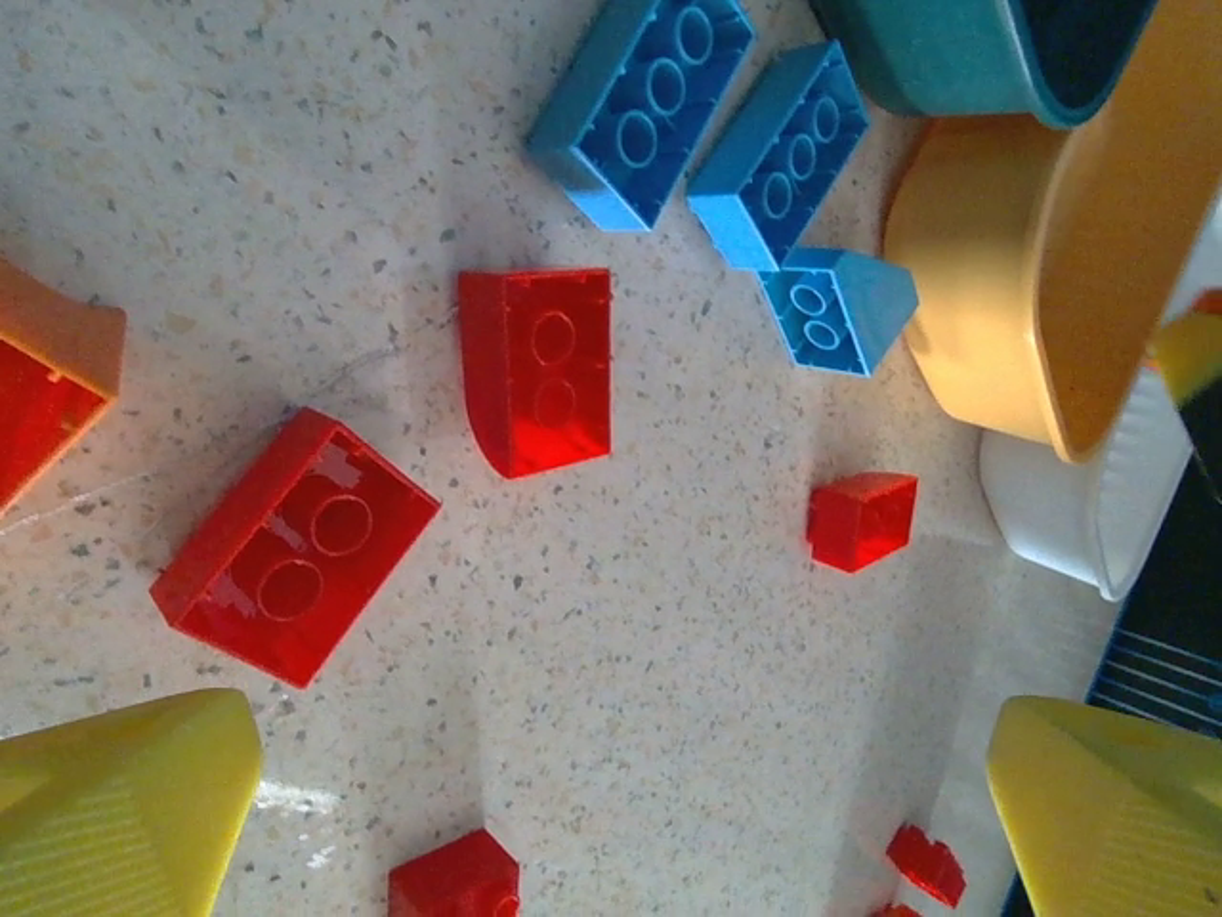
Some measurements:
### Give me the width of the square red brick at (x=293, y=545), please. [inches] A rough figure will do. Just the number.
2

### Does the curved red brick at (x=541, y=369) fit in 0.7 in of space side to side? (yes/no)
No

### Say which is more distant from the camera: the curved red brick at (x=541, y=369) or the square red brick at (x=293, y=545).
curved red brick

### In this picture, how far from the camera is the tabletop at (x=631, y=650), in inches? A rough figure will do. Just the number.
10

